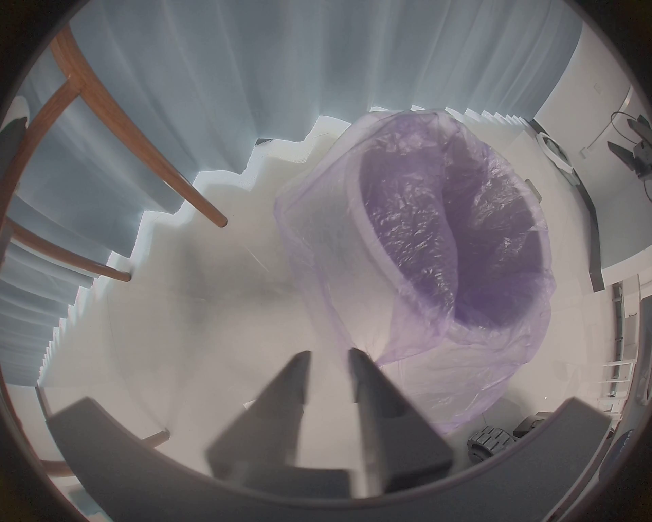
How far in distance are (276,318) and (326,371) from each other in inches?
5.36

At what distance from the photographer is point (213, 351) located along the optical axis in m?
0.30

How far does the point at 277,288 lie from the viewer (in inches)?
13.39

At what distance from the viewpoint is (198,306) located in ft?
1.08

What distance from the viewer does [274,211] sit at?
39.2 centimetres

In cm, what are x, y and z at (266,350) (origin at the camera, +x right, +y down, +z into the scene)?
(-11.3, 17.0, 30.3)

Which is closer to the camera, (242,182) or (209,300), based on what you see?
(209,300)

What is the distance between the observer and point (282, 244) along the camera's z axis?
14.47 inches

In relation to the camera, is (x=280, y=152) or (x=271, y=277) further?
(x=280, y=152)

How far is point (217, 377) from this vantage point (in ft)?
0.93

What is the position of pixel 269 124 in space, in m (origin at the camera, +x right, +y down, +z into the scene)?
(-0.145, -0.353, 0.368)

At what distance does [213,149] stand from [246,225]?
0.650 ft

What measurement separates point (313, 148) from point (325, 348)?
0.52m

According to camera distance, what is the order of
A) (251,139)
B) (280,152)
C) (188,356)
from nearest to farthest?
(188,356) < (251,139) < (280,152)

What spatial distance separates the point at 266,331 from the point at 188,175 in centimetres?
45.1

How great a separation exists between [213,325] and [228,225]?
232 millimetres

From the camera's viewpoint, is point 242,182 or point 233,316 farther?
point 242,182

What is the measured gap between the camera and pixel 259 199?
0.40 m

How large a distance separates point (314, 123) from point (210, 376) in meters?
0.69

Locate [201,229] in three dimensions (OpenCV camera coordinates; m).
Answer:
(-0.314, -0.082, 0.385)

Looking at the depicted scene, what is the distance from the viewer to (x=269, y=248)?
0.36 meters

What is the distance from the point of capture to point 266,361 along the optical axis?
0.30 meters

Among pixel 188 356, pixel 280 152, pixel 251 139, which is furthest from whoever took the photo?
pixel 280 152
